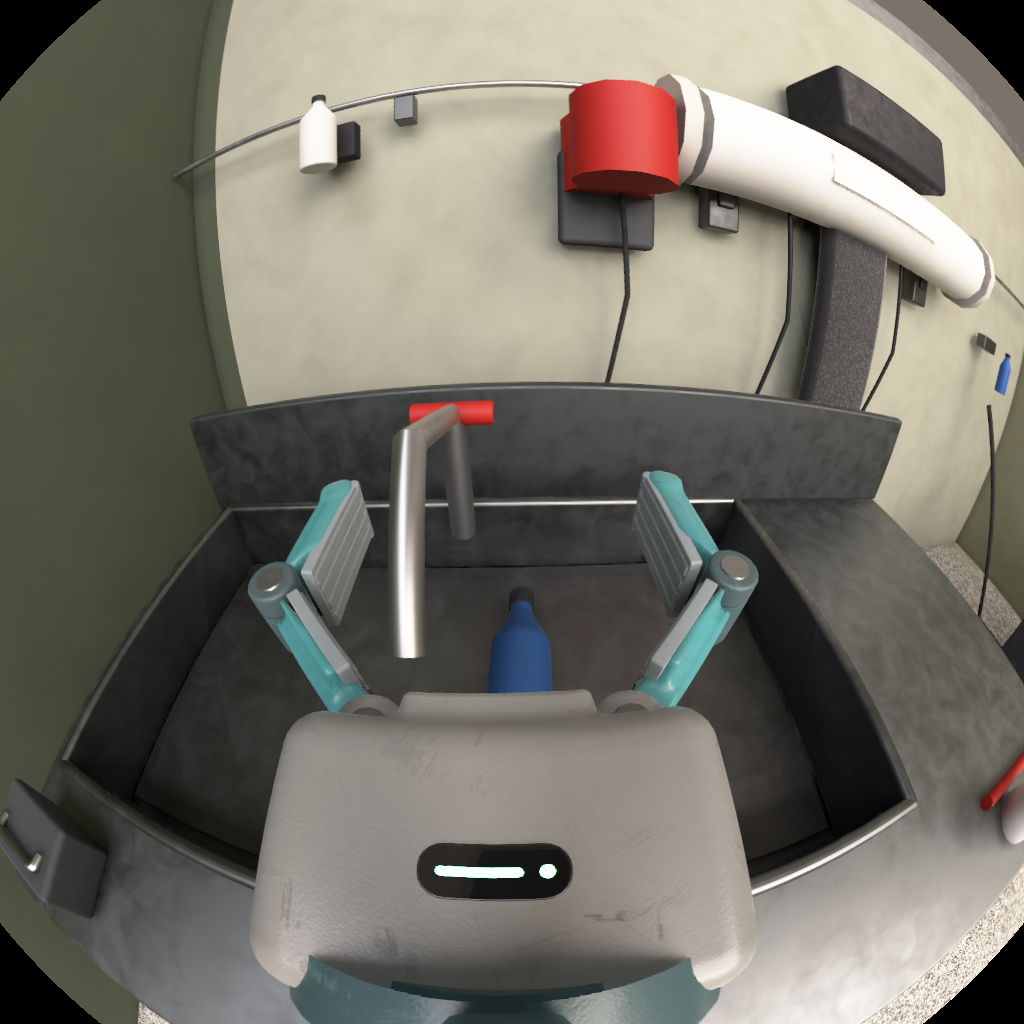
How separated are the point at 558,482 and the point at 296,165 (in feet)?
4.590

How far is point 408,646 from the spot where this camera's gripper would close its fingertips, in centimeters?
15.5

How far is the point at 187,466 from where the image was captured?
3.677 feet

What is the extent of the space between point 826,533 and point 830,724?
0.558m

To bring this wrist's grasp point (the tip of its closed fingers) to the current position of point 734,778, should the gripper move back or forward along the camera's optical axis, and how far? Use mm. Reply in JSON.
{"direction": "forward", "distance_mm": 183}

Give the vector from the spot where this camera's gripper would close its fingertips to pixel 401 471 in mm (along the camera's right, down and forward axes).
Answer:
(-71, -24, 125)

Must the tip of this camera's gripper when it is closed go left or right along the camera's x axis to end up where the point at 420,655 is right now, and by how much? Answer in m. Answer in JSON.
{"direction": "left", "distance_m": 0.057}

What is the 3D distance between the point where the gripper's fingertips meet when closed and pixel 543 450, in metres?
0.626

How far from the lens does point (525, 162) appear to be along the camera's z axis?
0.899 m

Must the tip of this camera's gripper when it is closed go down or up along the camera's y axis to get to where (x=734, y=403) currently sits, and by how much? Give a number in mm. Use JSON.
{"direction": "up", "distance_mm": 213}

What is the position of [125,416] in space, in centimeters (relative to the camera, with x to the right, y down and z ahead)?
(-121.3, -30.0, 79.3)

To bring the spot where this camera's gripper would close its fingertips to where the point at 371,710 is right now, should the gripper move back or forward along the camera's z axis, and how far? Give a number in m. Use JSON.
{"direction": "back", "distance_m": 0.073}

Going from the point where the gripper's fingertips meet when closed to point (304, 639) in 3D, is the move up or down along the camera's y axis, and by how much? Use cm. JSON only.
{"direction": "down", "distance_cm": 3.2}

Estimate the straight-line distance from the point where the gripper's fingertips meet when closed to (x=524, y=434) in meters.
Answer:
0.611

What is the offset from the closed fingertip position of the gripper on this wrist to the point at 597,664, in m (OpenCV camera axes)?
(0.113, 0.198, 0.335)

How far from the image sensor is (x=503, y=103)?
76.9 centimetres

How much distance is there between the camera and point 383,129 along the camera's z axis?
0.802 meters

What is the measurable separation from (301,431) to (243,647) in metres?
0.440

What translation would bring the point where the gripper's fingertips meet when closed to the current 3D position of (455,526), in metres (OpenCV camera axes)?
(-0.074, 0.023, 0.409)

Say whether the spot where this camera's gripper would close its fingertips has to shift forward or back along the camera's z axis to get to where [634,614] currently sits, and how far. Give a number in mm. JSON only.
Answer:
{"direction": "forward", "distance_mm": 403}
